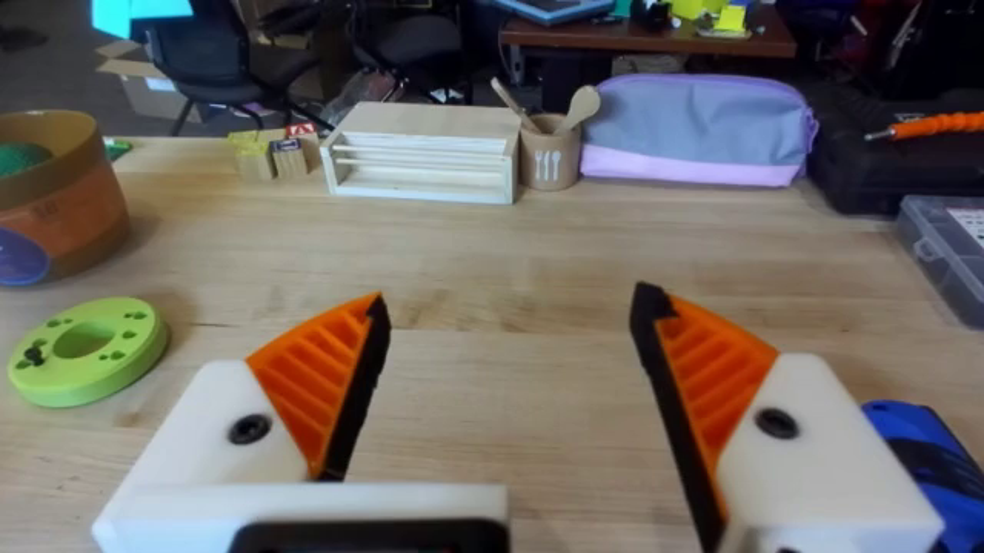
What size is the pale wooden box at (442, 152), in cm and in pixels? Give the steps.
Real span: about 19.1 cm
Opposite edges: (322, 147), (517, 156)
Span in pixels = sqrt((517 - 322)^2 + (156 - 147)^2) = 195 px
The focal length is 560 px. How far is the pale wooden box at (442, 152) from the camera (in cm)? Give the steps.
Depth = focal length * real span / span in pixels = 560 * 19.1 / 195 = 54.9 cm
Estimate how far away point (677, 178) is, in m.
0.566
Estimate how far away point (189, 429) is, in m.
0.119
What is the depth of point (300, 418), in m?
0.127
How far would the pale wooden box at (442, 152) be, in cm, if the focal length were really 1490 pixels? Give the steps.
Depth = focal length * real span / span in pixels = 1490 * 19.1 / 195 = 145.9 cm
